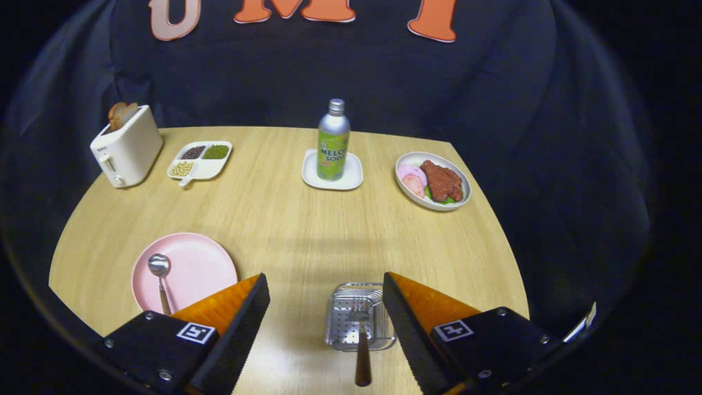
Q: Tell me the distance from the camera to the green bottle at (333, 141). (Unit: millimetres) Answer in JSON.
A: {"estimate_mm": 415}
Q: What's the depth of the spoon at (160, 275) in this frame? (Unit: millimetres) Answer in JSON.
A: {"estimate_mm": 259}
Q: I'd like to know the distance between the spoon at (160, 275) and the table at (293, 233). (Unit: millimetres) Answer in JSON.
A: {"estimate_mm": 265}
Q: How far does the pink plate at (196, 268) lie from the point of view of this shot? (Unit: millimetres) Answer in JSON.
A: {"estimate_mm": 298}
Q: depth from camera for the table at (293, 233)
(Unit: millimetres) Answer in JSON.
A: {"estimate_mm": 396}
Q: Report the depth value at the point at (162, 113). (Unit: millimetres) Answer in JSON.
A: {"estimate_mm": 636}
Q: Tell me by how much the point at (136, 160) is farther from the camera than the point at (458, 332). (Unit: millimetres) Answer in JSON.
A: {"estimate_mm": 295}
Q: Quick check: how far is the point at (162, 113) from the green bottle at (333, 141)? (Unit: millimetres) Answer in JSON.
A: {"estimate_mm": 819}
